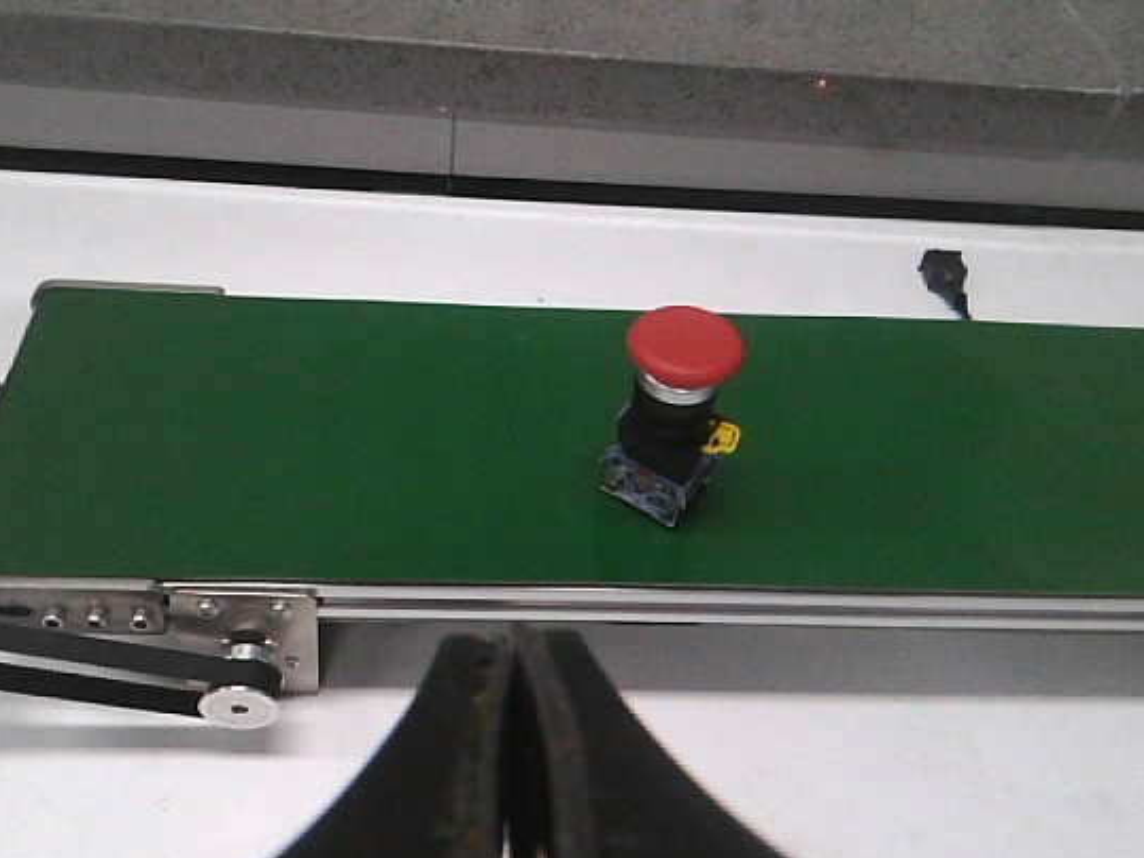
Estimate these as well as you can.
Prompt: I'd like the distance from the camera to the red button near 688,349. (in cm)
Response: 33.6 cm

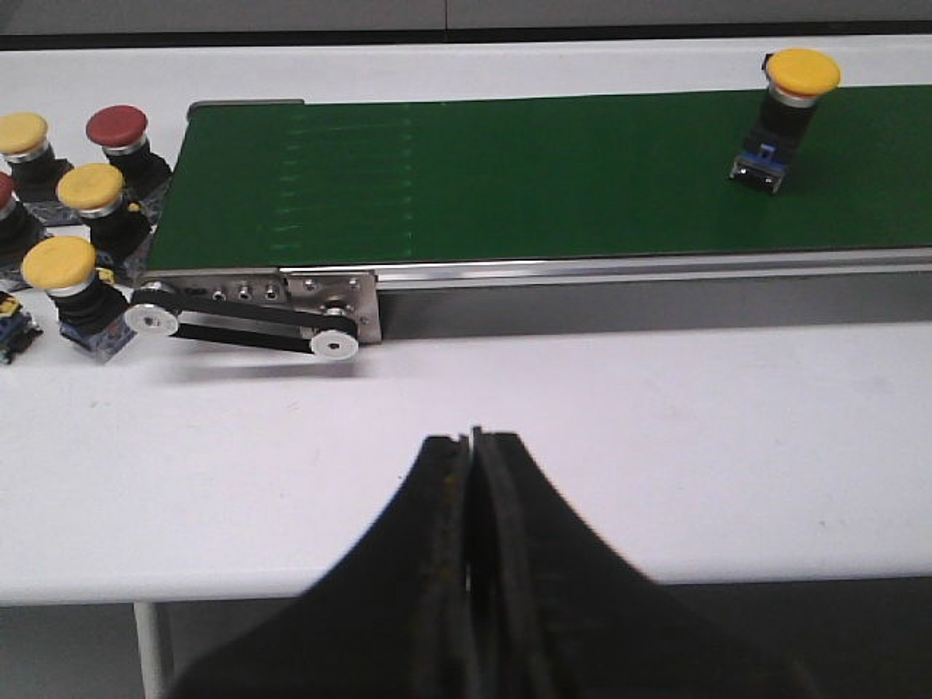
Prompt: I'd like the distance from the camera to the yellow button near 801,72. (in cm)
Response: 38.9 cm

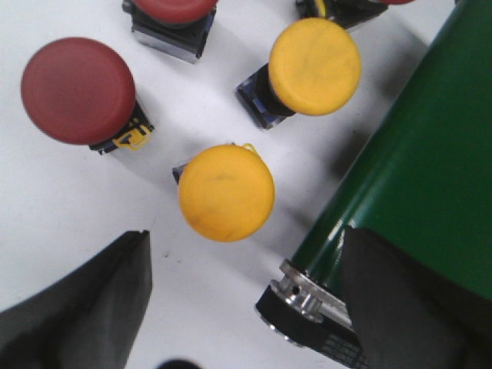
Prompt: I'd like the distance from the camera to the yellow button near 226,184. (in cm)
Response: 14.4 cm

